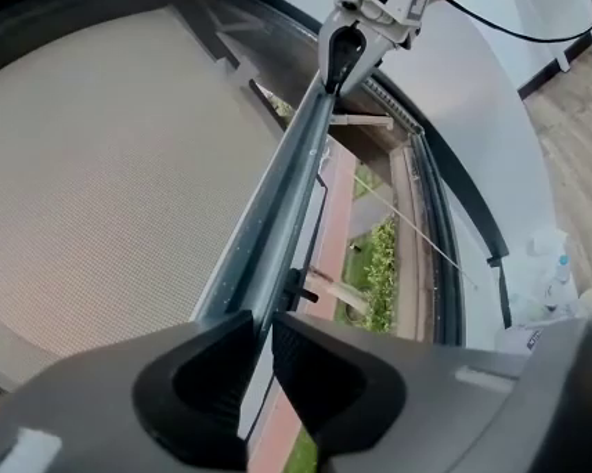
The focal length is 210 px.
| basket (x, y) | Basket not visible. |
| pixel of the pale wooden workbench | Not in view. |
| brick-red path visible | Yes. |
